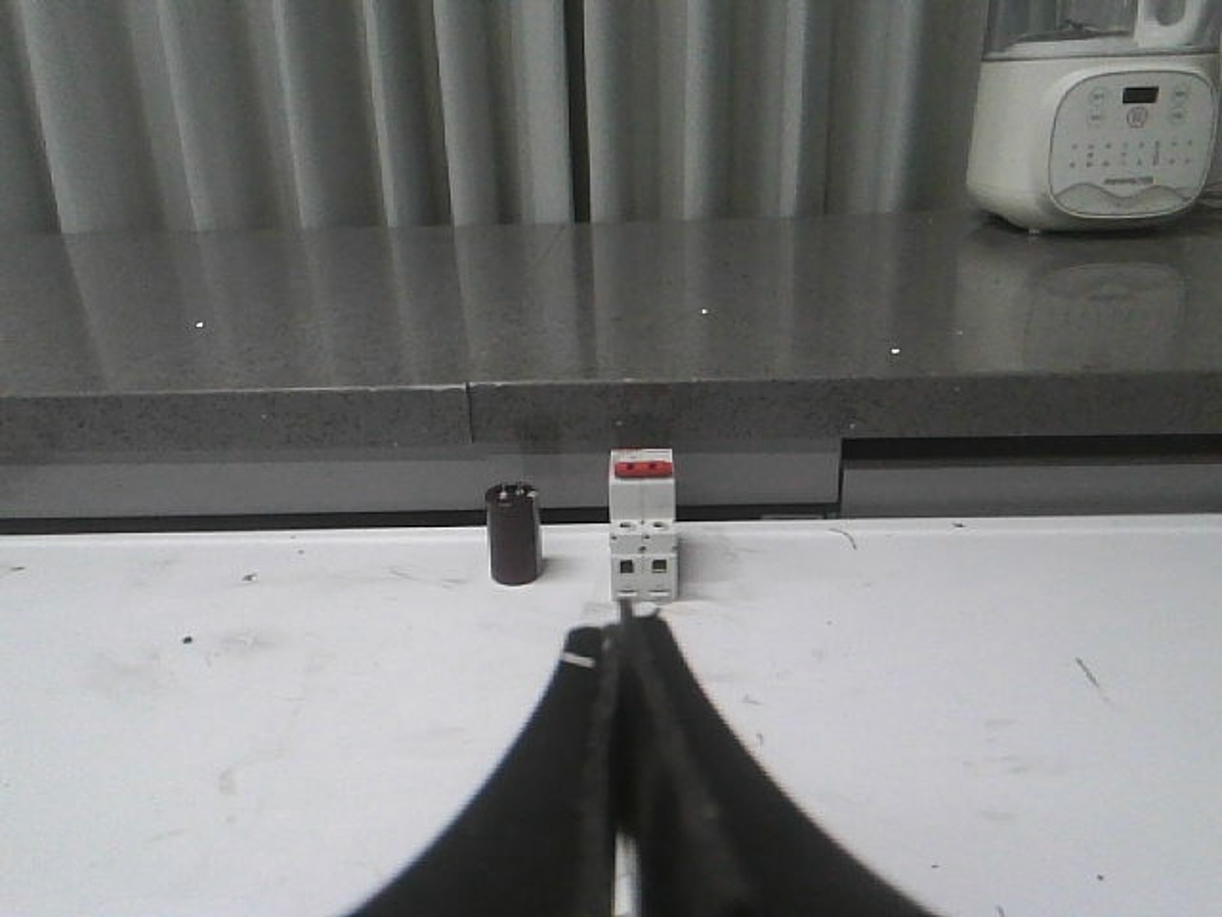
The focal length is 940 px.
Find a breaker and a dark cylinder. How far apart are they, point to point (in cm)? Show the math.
Breaker: pixel (644, 520), depth ≈ 50.7 cm
Dark cylinder: pixel (512, 533), depth ≈ 52.3 cm
Offset in the image plane ≈ 7.3 cm
Depth offset = 52.3 − 50.7 = 1.6 cm
Distance = √(offset in the image plane² + depth offset²) = √(7.3² + 1.6²) = 7.5 cm
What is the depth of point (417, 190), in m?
1.188
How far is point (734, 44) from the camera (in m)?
1.118
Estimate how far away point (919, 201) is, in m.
1.178
